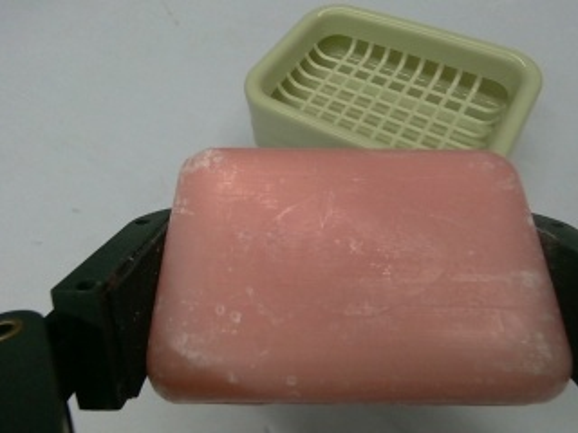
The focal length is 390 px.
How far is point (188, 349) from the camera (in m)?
0.065
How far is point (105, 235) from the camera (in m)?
0.187
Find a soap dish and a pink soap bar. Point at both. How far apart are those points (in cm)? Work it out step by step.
Soap dish: pixel (371, 80), depth ≈ 20.2 cm
Pink soap bar: pixel (356, 285), depth ≈ 7.0 cm
Difference in the image plane ≈ 8.6 cm
Depth difference = 20.2 - 7.0 = 13.2 cm
Distance = √(difference in the image plane² + depth difference²) = √(8.6² + 13.2²) = 15.8 cm
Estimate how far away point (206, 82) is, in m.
0.236
